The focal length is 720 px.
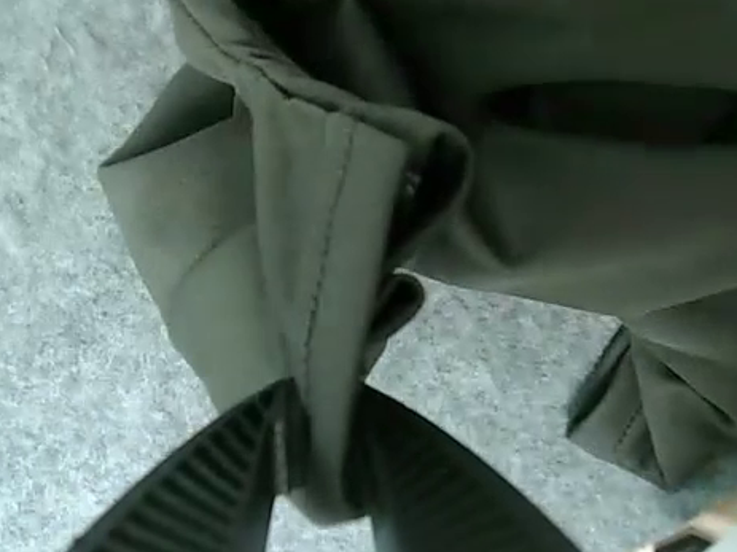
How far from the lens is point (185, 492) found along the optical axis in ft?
0.33

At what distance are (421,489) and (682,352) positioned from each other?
0.12 metres

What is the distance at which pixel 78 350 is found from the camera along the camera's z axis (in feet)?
0.87

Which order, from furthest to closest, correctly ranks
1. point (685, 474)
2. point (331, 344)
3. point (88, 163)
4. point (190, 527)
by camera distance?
1. point (88, 163)
2. point (685, 474)
3. point (331, 344)
4. point (190, 527)

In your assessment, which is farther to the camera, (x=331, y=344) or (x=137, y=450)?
(x=137, y=450)

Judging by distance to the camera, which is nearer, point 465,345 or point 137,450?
point 465,345

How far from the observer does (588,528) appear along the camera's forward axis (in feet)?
0.77

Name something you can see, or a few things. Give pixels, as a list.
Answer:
- olive shirt (524, 131)

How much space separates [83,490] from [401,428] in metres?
0.21

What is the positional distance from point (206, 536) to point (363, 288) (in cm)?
4.5

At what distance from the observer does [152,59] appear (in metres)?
0.24

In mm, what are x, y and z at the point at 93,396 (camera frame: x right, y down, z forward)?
(-103, 45, 268)

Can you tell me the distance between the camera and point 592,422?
0.23 m

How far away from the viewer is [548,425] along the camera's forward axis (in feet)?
0.76

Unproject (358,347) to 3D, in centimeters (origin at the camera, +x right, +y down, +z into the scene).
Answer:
(-0.2, 1.2, 11.9)

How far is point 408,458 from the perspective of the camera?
0.11 m

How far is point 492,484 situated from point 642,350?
12.2cm

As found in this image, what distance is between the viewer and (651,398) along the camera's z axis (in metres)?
0.21
